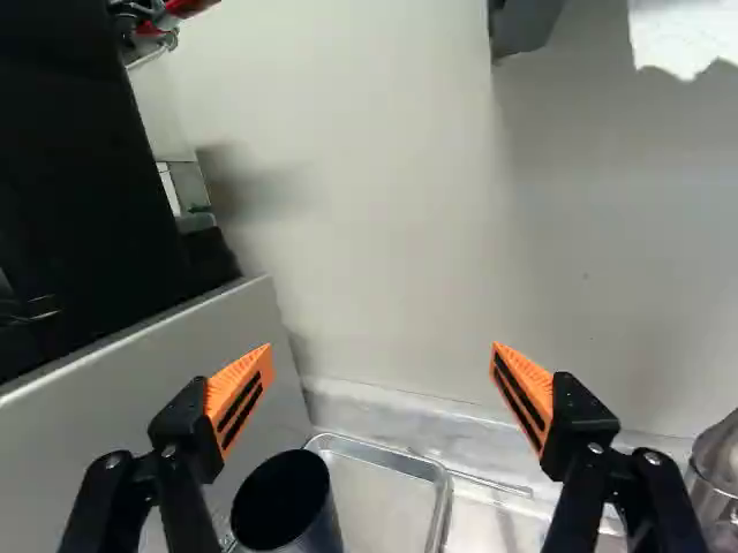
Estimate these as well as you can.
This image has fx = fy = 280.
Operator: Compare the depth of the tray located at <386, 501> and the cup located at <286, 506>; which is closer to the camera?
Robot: Closer: the cup
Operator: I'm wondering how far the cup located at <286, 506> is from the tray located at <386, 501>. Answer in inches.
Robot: Around 6.3 inches.
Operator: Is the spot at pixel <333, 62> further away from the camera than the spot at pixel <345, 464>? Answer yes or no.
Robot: no
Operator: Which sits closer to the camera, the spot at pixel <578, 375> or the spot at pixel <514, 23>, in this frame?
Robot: I'd say the spot at pixel <514, 23>.
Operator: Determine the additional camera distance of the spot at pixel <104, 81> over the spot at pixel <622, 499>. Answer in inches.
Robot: Estimated 5.0 inches.
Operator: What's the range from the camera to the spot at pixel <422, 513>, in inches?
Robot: Close to 14.4 inches.
